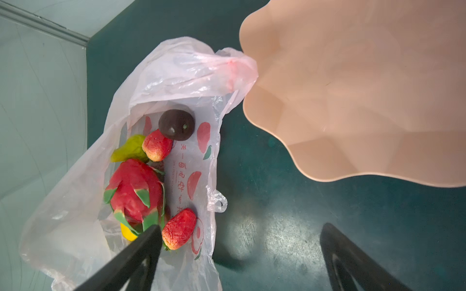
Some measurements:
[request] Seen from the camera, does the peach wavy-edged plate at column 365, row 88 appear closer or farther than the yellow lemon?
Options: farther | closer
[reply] closer
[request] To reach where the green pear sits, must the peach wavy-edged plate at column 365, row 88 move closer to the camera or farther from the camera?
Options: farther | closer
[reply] farther
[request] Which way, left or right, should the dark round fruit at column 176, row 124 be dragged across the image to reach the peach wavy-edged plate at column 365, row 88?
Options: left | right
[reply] right
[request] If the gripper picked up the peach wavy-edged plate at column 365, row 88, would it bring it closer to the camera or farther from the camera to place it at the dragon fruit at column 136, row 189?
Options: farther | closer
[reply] farther
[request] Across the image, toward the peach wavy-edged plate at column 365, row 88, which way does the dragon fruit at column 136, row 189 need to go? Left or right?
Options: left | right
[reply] right
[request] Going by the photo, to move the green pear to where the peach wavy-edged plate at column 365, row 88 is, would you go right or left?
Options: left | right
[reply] right
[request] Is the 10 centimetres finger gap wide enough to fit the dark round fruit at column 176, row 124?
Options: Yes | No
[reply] Yes
